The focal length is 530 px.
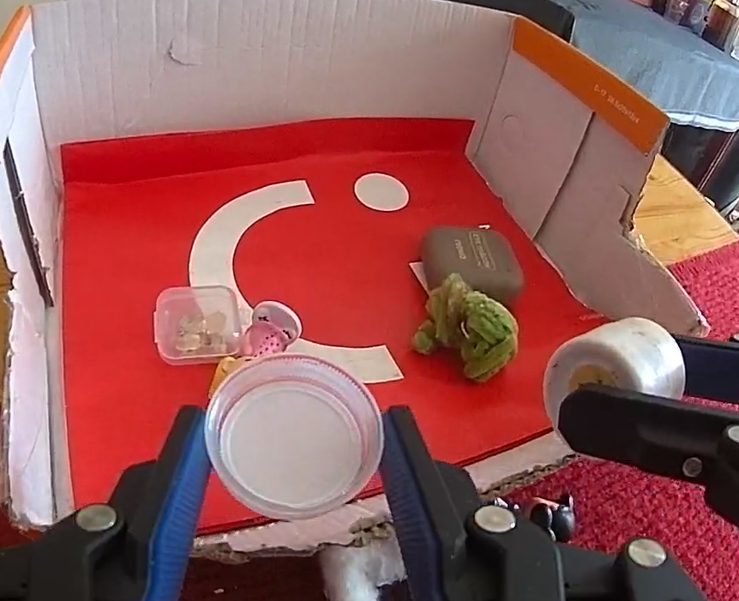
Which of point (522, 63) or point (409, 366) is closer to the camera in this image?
point (409, 366)

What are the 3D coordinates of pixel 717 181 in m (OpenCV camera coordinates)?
(1.180, -0.379, 1.451)

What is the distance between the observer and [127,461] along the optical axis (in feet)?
0.535

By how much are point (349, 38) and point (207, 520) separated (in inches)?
9.68

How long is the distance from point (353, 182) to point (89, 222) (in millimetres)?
152

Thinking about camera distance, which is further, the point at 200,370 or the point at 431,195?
the point at 431,195

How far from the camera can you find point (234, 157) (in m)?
0.282

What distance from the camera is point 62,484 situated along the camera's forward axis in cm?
14.9

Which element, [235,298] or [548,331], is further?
[548,331]

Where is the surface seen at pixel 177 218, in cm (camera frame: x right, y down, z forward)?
(-9.7, -4.2, 25.4)

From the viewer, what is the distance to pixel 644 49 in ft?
2.702

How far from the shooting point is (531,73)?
11.28 inches

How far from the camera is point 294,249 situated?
0.259 m

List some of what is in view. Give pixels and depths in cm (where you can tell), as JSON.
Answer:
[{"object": "white cylindrical jar", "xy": [614, 370], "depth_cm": 12.6}, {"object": "glossy red floor", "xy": [265, 157], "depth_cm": 29.1}, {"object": "small square clear plastic container", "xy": [197, 325]}, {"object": "fuzzy green plush toy", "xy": [468, 327], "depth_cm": 21.5}, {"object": "smooth grey rounded case", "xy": [471, 259], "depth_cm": 25.1}]

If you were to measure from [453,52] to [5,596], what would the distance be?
32.3cm

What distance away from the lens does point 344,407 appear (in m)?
0.129

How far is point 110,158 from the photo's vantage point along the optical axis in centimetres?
24.7

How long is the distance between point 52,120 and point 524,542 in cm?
26.7
